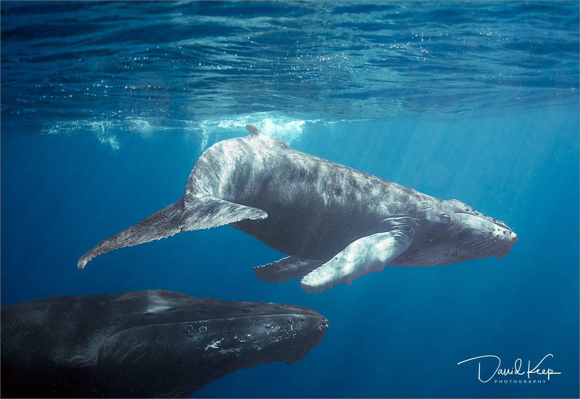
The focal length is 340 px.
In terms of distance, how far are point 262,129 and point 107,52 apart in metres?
21.4

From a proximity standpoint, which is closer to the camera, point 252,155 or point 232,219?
point 232,219

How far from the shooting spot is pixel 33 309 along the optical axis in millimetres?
4750

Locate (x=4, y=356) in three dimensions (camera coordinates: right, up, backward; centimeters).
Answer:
(-361, -198, -426)

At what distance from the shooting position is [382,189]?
5.91 metres

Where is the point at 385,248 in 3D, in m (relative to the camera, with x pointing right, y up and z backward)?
(1.45, -0.74, -5.11)

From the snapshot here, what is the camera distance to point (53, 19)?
33.6 feet

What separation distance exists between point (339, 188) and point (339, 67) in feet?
39.8

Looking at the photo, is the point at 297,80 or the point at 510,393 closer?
the point at 297,80

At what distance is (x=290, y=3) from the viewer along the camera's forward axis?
31.8 ft

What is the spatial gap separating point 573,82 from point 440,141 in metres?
43.4

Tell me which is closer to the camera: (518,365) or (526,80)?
(526,80)

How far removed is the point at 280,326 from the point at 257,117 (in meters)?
26.0

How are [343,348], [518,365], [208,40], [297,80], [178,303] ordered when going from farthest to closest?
[343,348] > [518,365] > [297,80] > [208,40] > [178,303]

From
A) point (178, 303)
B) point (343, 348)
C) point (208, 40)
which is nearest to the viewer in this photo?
point (178, 303)

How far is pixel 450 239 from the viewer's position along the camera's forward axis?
602cm

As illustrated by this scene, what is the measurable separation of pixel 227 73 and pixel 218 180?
1325 centimetres

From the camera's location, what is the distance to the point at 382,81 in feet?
61.4

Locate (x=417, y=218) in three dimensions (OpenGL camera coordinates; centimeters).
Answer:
(222, -33, -586)

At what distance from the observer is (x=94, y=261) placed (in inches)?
1822

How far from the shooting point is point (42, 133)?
127ft

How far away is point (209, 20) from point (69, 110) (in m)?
19.6

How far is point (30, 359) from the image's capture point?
4.30m
